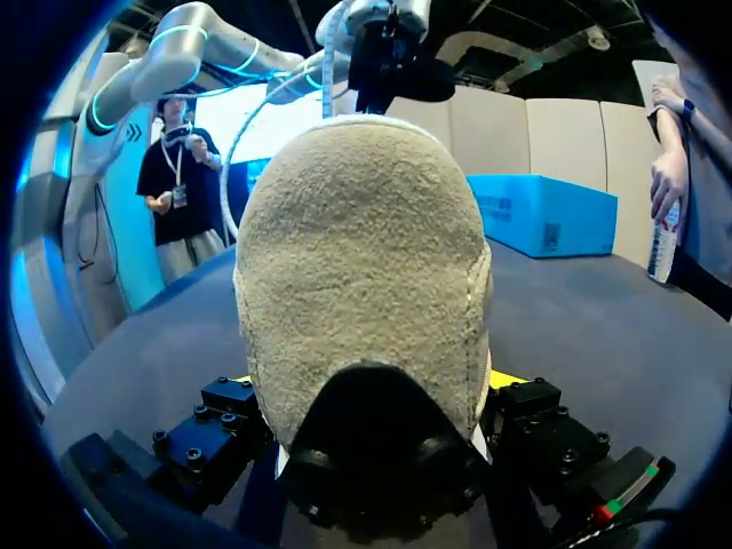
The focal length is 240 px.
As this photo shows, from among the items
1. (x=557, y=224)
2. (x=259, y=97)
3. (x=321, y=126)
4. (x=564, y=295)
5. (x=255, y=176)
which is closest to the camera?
(x=321, y=126)

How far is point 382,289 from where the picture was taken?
0.050 m

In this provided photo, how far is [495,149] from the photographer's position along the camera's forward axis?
70.18 inches

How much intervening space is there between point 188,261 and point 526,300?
4.483 feet

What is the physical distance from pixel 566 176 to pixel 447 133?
1.154 m

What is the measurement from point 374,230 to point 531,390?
0.075 metres

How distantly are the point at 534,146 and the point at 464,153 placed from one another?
0.790m

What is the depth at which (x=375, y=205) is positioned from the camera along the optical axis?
5.0 cm

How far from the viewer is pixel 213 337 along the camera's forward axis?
0.578 ft

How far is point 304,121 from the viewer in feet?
4.891

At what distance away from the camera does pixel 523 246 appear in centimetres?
37.2

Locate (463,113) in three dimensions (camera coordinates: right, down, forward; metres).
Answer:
(0.725, -1.487, 1.664)

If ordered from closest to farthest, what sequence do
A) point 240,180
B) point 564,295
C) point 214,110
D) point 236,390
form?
point 236,390 → point 564,295 → point 214,110 → point 240,180

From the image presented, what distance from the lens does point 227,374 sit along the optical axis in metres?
0.135

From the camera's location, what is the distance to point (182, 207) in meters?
0.847

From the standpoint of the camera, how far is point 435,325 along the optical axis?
5.1cm

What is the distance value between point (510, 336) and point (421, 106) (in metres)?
2.038

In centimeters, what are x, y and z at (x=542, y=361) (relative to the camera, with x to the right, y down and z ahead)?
(11.3, 5.7, 13.5)

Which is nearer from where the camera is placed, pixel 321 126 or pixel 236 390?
pixel 321 126

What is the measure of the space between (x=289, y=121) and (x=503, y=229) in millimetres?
1777

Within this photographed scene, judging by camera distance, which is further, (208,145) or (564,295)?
(208,145)

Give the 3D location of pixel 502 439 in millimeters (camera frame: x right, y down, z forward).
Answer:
(41, 54, 62)

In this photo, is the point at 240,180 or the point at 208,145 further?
the point at 240,180
